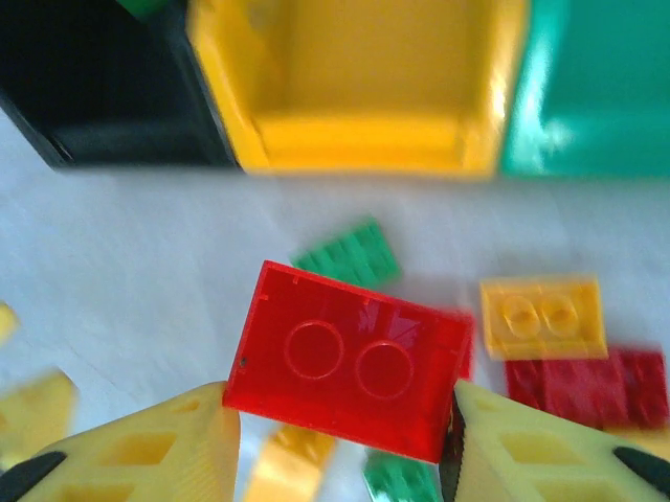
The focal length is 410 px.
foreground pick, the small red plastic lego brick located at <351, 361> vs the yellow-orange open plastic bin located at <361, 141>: small red plastic lego brick
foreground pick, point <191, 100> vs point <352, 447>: point <191, 100>
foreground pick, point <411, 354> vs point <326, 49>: point <411, 354>
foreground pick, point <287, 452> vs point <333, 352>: point <333, 352>
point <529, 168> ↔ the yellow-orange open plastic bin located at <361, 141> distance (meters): 0.072
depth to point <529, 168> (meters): 0.173
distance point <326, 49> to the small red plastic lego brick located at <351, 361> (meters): 0.194
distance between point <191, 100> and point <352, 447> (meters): 0.191
